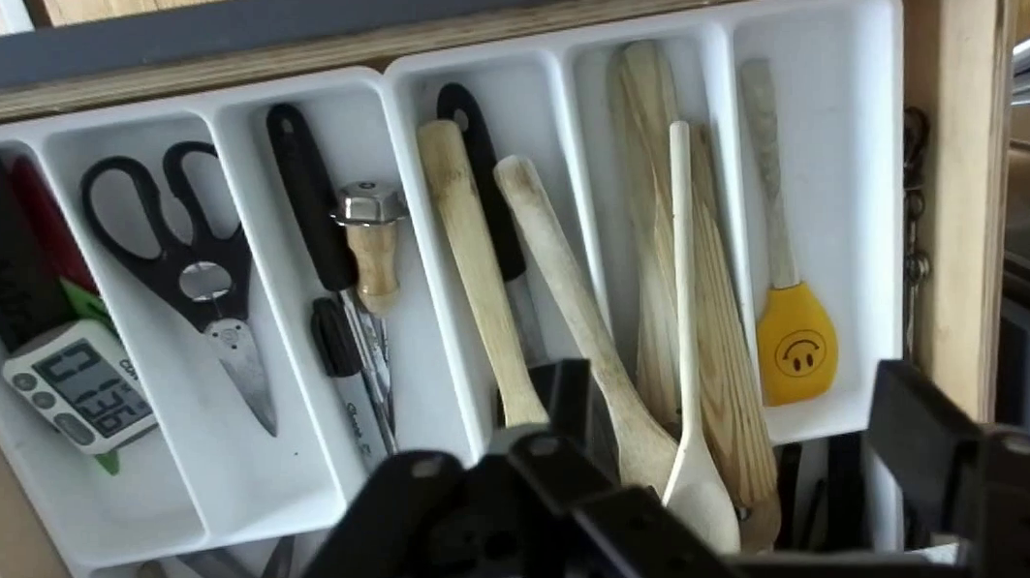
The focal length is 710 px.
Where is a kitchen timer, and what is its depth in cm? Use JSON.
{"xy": [80, 385], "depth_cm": 44.7}
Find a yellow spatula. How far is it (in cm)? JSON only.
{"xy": [798, 349], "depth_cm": 49.0}
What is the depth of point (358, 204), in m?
0.409
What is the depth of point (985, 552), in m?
0.088
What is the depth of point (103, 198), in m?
0.404
